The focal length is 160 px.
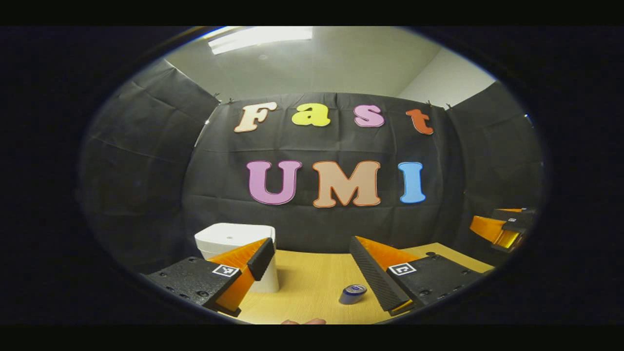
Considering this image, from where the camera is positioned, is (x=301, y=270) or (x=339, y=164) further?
(x=339, y=164)

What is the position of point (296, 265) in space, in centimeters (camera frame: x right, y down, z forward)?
(-7.0, 45.8, 58.9)

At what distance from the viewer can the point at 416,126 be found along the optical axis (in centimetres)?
77.2

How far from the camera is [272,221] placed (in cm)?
75.9

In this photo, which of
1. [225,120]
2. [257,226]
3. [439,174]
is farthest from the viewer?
[225,120]

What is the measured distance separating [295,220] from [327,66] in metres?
2.359

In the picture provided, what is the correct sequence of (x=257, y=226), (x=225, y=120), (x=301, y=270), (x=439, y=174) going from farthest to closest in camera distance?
1. (x=225, y=120)
2. (x=439, y=174)
3. (x=301, y=270)
4. (x=257, y=226)

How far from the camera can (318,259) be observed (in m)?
0.654

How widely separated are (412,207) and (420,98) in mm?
1723

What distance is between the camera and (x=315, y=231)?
2.429ft

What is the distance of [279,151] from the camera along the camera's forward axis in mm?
815

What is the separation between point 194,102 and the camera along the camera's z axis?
0.711 meters

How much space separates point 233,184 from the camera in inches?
31.25

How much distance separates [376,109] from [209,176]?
1.157 meters

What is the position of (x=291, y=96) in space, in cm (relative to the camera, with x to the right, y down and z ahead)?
(-14.7, -65.5, 94.5)

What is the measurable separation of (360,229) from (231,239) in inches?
23.99

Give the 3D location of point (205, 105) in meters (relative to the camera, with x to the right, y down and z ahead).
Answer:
(-0.814, -0.628, 0.835)

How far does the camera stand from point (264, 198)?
2.542 ft

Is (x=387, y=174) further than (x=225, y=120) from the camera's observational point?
No

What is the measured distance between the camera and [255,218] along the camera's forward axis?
2.513 ft

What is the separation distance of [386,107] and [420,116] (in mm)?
263

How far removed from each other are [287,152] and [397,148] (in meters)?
0.613

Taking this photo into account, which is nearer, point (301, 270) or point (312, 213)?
point (301, 270)
